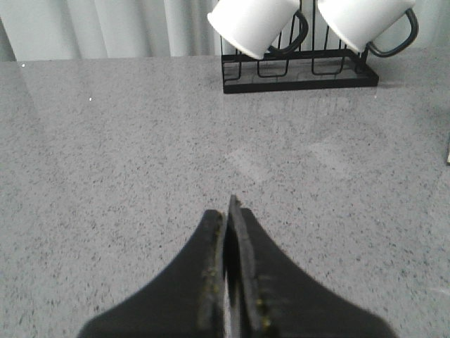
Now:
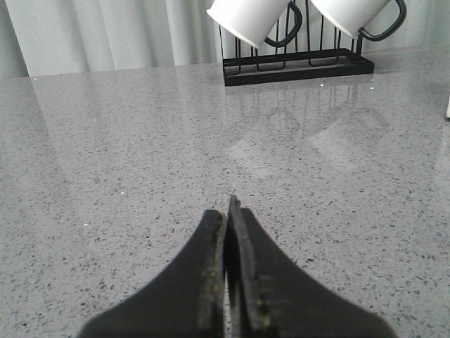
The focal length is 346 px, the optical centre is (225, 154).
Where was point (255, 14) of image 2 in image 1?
[259, 26]
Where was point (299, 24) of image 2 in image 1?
[304, 34]
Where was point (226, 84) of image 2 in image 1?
[225, 91]
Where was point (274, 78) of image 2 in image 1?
[274, 87]
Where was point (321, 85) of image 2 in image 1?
[322, 98]
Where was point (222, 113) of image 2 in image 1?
[219, 133]
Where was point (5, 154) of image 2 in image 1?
out of view
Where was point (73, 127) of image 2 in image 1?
[64, 142]
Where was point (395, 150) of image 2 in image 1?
[392, 204]
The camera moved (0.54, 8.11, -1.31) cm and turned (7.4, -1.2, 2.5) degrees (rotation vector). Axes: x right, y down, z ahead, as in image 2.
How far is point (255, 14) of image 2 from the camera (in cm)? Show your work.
Match in image 1: (259, 26)
Lens distortion: small
Corrected for the turn = (259, 26) rotated by (-7.4, 1.2, -2.5) degrees = (260, 73)
Shift in y = 73 - 14 = 59 px
Pixels from centre = 73 - 154 = -81 px
Depth = (focal length × move down - pixels from centre × move ahead) / shift = (346 × 8.11 - (-81) × (-1.31)) / 59 = (2806.06 - 106.11) / 59 = 2699.95 / 59 = 45.8 cm
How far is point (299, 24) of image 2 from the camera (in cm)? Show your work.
Match in image 1: (304, 34)
Lens distortion: small
Corrected for the turn = (304, 34) rotated by (-7.4, 1.2, -2.5) degrees = (304, 78)
Shift in y = 78 - 24 = 54 px
Pixels from centre = 78 - 154 = -76 px
Depth = (focal length × move down - pixels from centre × move ahead) / shift = (346 × 8.11 - (-76) × (-1.31)) / 54 = (2806.06 - 99.56) / 54 = 2706.5 / 54 = 50.1 cm
